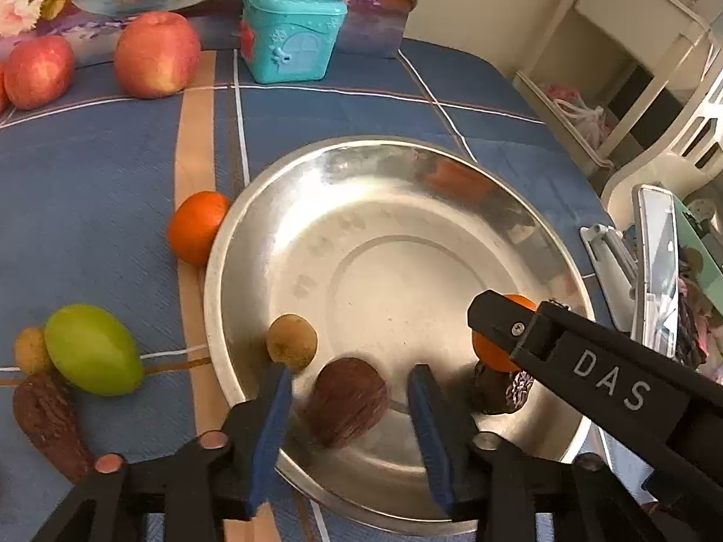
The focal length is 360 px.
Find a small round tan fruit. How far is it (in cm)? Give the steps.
Pixel: (289, 339)
Edges: (268, 329), (315, 353)
Span in the image = sqrt((315 - 268)**2 + (353 - 329)**2) = 53 px
True span ~ 2.4 cm
Distance from the camera = focal length * true span / span in the image = 360 * 2.4 / 53 = 16.3 cm
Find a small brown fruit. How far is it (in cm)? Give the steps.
Pixel: (347, 403)
Edges: (307, 425), (379, 374)
Span in the image = sqrt((379 - 307)**2 + (425 - 374)**2) = 88 px
True span ~ 3.8 cm
Distance from the camera = focal length * true span / span in the image = 360 * 3.8 / 88 = 15.5 cm
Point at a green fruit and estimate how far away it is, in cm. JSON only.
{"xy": [91, 347], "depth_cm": 12.0}
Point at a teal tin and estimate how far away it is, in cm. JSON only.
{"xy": [286, 33], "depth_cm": 23.7}
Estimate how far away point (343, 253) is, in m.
0.21
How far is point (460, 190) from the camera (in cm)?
23.9
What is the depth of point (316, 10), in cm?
22.6
